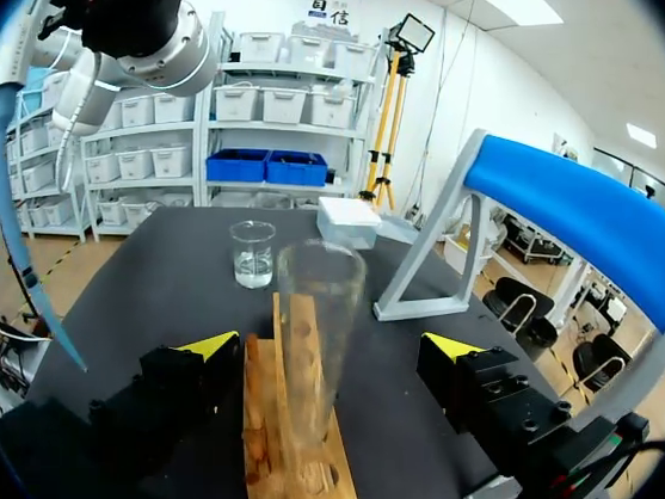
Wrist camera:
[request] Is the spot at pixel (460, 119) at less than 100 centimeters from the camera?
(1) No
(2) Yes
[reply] 1
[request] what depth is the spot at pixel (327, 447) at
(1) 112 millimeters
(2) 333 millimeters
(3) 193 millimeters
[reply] 1
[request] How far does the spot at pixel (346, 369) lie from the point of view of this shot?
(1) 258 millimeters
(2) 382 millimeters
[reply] 1
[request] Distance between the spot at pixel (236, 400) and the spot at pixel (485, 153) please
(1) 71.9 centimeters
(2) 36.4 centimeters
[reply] 2
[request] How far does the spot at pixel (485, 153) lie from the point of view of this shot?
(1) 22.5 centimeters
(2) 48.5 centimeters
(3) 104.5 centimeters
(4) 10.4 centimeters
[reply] 1
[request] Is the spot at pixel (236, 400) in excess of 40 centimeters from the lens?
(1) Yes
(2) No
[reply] 2
